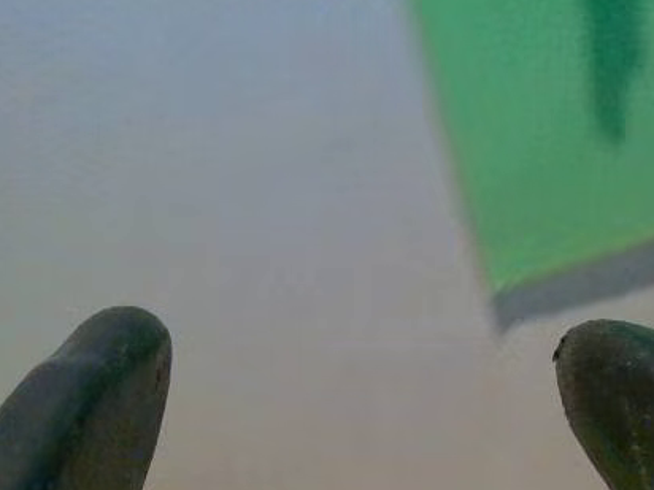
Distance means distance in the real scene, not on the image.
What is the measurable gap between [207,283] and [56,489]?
0.335m

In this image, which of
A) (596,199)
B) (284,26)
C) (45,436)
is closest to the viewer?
(45,436)

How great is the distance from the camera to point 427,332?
42.3 cm

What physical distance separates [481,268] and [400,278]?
0.050 m

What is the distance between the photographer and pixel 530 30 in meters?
0.334

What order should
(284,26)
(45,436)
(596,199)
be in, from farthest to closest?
(596,199) → (284,26) → (45,436)

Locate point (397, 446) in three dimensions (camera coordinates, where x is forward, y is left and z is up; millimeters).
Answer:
(468, -53, -151)

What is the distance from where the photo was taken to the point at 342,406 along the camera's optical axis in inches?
17.52

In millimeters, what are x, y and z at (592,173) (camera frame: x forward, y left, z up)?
(373, -153, 41)

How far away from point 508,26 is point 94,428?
316mm

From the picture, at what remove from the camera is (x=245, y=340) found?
0.413m

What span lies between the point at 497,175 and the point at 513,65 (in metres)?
0.060

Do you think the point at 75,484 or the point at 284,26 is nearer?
the point at 75,484

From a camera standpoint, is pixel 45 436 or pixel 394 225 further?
pixel 394 225

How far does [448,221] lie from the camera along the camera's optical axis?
386 mm

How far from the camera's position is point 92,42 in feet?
1.075

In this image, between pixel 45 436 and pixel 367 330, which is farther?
pixel 367 330

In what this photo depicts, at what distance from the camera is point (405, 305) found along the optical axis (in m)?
0.411

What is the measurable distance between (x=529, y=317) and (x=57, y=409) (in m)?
0.394

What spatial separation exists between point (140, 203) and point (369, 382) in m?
0.193

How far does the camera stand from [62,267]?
14.94 inches

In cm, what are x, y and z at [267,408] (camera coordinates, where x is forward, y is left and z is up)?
(43.8, 4.1, -11.4)

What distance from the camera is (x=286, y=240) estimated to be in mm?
384
